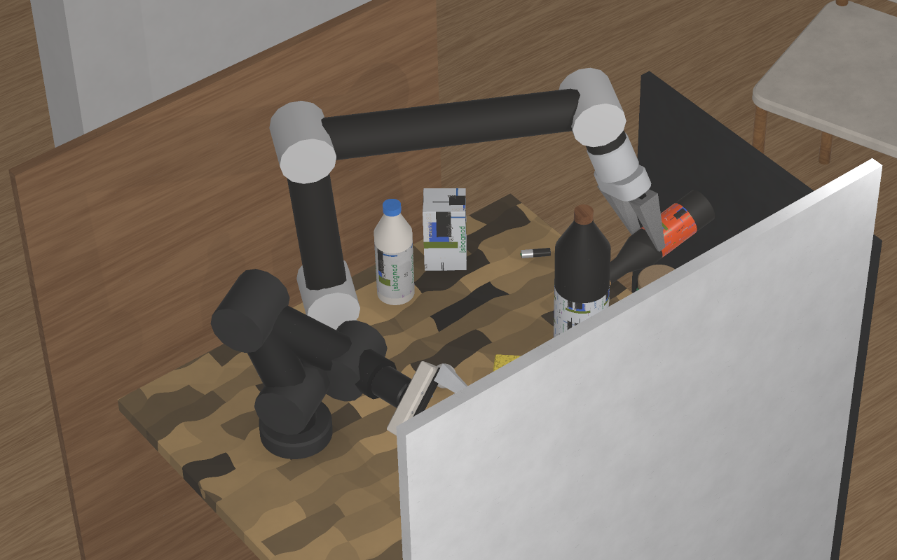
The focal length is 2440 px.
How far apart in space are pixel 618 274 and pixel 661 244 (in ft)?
0.28

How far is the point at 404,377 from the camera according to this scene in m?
3.77

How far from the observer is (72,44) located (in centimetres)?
501.7

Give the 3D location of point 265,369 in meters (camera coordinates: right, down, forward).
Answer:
(-0.281, 0.138, 3.744)

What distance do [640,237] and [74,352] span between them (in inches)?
38.60

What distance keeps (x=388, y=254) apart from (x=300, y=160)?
393mm

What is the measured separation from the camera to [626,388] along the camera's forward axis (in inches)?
130.10

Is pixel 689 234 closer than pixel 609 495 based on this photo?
No

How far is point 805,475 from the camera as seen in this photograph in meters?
3.77

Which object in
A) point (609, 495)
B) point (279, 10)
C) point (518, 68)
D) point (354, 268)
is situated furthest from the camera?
point (518, 68)

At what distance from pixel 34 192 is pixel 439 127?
667 millimetres

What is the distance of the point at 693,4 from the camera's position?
6199mm

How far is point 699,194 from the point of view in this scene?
4.02 metres

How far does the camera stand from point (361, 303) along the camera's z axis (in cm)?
409.1

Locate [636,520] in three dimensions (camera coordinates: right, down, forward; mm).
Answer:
(271, 347, 3516)

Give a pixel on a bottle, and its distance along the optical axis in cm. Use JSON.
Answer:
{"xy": [673, 232], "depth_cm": 399.0}

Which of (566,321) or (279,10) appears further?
(279,10)

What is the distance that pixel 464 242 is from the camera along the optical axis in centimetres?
410.2
